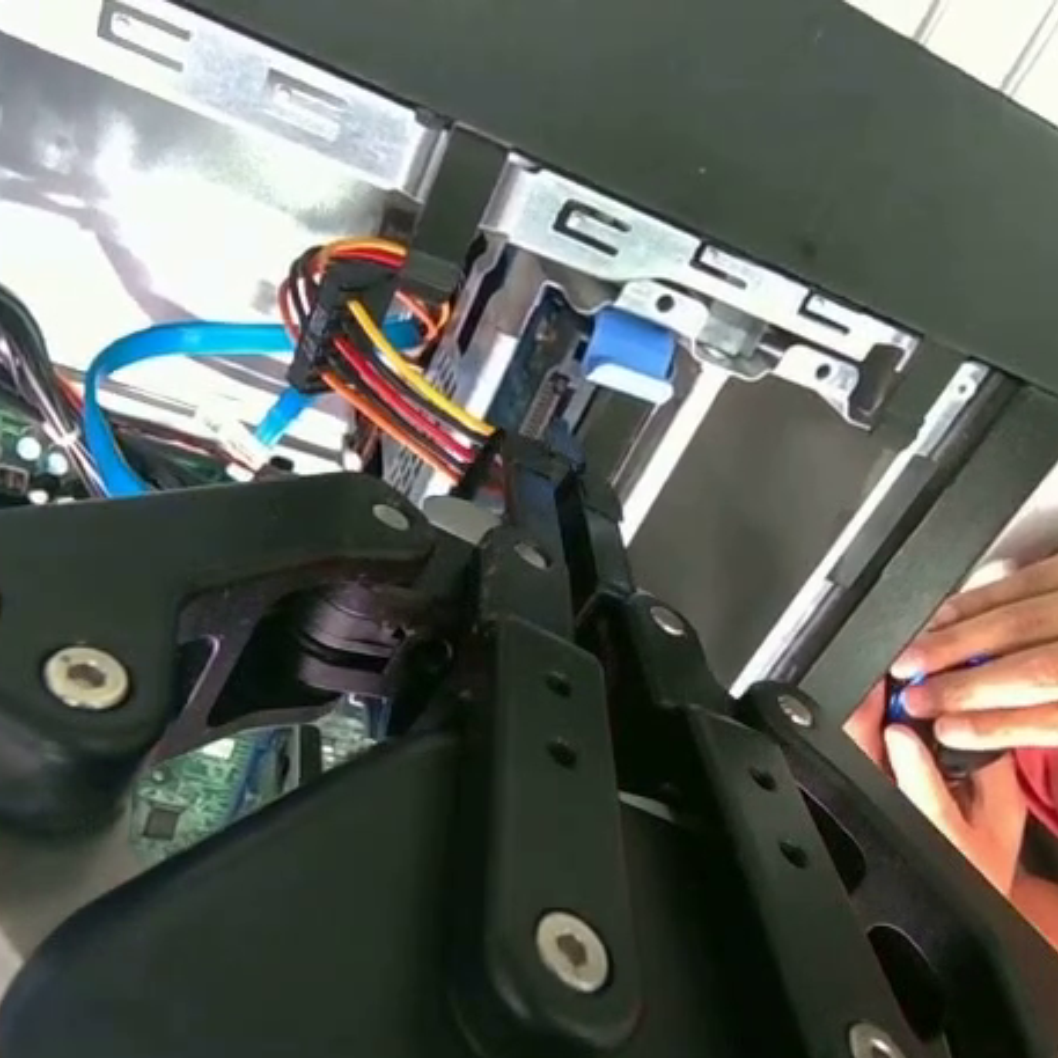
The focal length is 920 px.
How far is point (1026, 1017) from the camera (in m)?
0.080
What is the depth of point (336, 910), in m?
0.066
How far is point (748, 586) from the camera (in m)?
0.229
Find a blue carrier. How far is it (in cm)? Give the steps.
Location: (621, 348)
Edges: (588, 339), (672, 368)
Apparent size = sqrt((672 - 588)^2 + (368 - 339)^2) = 89 px
Actual size: about 1.7 cm
Depth = focal length * actual size / apparent size = 920 * 1.7 / 89 = 17.6 cm
